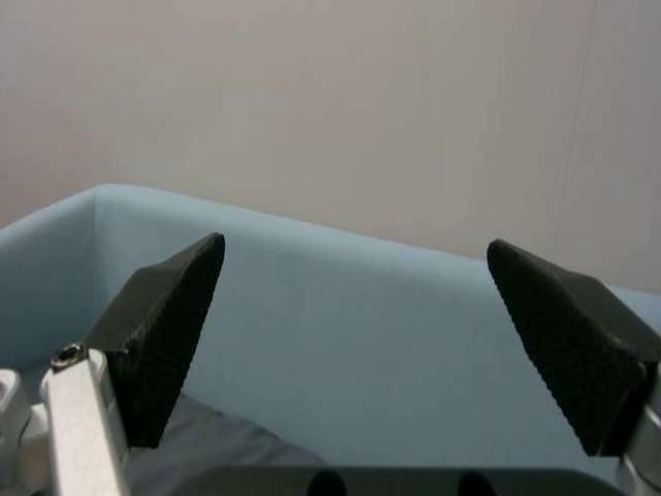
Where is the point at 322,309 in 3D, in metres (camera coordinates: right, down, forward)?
(-0.011, 0.095, 0.710)

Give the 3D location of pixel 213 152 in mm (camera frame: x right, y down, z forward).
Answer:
(-310, -198, 899)

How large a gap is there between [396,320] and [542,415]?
28.3cm

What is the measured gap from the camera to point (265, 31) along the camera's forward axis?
80.8 centimetres

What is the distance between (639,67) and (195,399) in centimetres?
106.8

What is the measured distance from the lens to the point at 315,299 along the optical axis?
0.713 meters

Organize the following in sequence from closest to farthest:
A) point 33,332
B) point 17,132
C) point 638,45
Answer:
point 638,45, point 33,332, point 17,132

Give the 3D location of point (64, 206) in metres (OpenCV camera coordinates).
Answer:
(-0.695, -0.087, 0.870)

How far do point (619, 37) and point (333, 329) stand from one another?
668 mm

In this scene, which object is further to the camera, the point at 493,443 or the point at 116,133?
the point at 116,133

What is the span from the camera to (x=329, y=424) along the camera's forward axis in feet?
2.403

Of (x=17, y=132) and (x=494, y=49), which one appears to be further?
(x=17, y=132)

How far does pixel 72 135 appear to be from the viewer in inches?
42.69

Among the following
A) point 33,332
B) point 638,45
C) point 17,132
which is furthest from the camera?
point 17,132

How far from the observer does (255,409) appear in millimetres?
794

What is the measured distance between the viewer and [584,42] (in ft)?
2.007

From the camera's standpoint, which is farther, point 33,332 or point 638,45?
point 33,332

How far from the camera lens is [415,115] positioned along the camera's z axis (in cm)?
71.8

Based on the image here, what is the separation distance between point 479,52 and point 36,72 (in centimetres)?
136.2

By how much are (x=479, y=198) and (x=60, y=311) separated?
42.44 inches

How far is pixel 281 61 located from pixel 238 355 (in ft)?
1.780

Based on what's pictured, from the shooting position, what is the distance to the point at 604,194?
0.627 metres

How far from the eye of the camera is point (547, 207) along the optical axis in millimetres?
659
